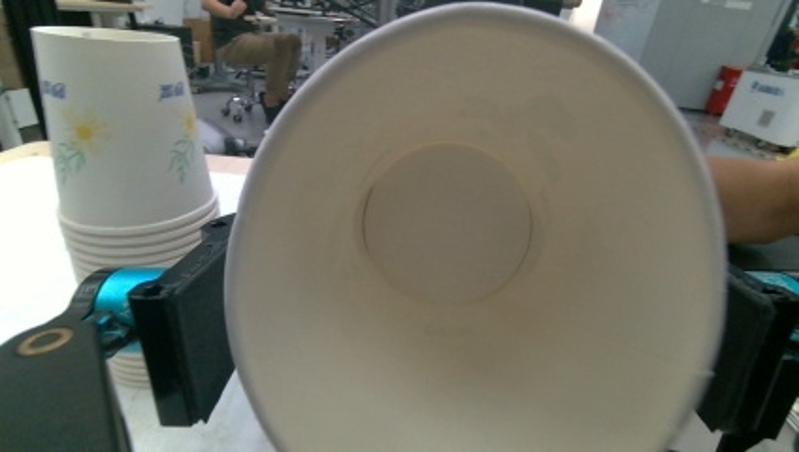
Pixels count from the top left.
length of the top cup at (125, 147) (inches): 4
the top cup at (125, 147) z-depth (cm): 18
